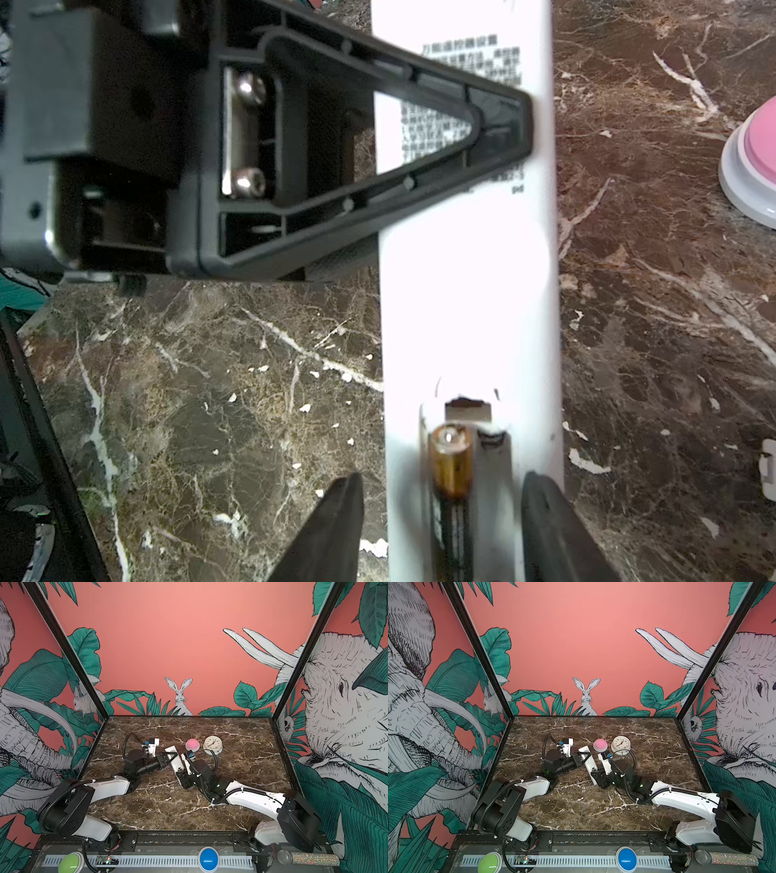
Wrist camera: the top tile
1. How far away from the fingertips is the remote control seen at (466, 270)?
2.0 inches
